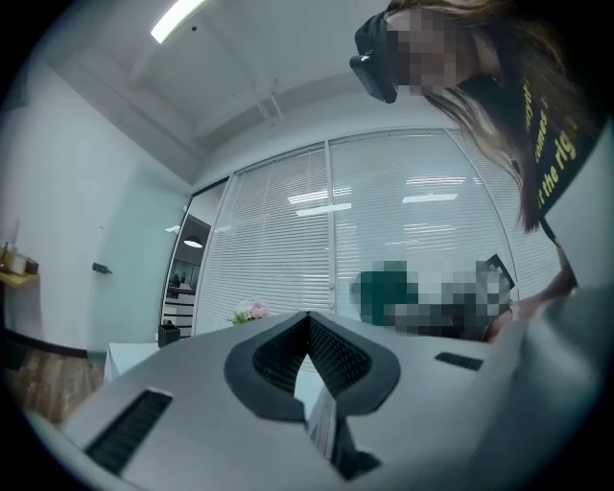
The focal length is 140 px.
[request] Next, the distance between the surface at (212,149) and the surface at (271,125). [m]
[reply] 1.371 m.
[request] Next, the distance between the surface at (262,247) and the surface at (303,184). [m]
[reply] 0.572 m.
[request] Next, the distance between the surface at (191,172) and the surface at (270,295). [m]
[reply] 2.407 m.
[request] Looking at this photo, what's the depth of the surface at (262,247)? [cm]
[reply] 98.7 cm.
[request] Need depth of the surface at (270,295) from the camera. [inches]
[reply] 33.0 in.
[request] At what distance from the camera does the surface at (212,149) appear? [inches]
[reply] 83.6 in.
